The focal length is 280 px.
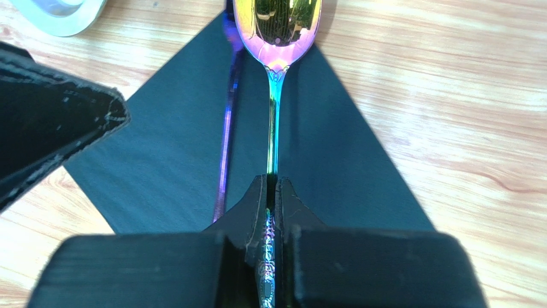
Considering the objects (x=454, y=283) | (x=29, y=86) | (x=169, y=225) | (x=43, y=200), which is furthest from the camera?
(x=43, y=200)

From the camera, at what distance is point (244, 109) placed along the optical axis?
0.549 feet

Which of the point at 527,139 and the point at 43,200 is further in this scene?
the point at 43,200

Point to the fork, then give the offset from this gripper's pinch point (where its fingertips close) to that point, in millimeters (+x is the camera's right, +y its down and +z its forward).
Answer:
[225,147], offset (-28, -21, 27)

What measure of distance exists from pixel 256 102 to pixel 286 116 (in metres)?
0.020

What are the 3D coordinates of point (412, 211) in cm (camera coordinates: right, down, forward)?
(8.2, 3.4, 15.7)

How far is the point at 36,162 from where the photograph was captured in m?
0.073

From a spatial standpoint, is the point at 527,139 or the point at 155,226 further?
the point at 155,226

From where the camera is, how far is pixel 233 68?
6.43 inches

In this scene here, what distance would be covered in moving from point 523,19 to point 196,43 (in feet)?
0.541

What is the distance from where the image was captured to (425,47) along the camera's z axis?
137mm

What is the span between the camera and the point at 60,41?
0.188 m

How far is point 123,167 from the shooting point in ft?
0.654

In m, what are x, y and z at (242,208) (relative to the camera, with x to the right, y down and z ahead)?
(-0.010, 0.021, 0.102)

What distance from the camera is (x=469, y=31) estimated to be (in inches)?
5.17

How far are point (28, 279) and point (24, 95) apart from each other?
0.285 metres

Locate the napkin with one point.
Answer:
(340, 167)

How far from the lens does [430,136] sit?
146 mm

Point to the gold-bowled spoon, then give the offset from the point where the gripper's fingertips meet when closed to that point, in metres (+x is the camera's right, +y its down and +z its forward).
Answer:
[277,38], offset (0.004, -0.072, -0.018)

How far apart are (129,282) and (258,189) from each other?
9.6cm
